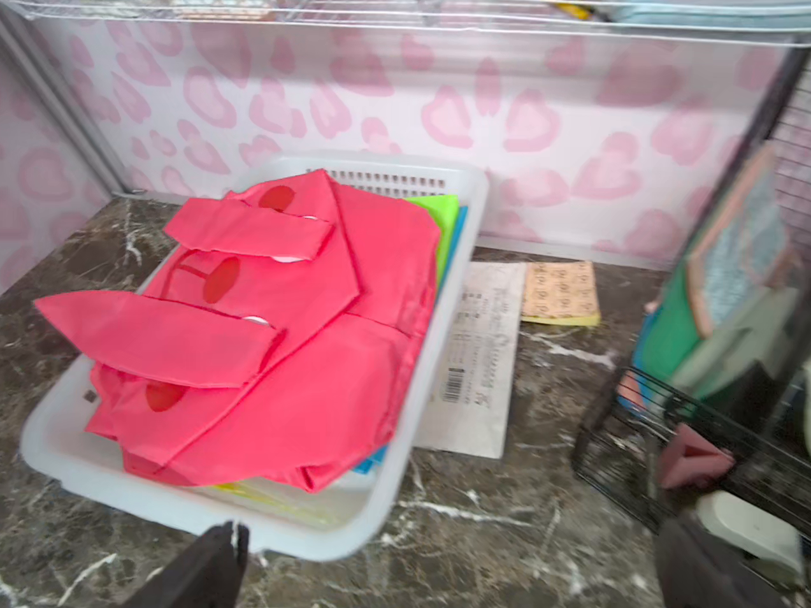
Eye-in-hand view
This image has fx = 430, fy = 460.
Prompt: Teleop here — fingers closer to the paper slip @ [462, 425] or the fabric @ [292, 425]?
Response: the fabric

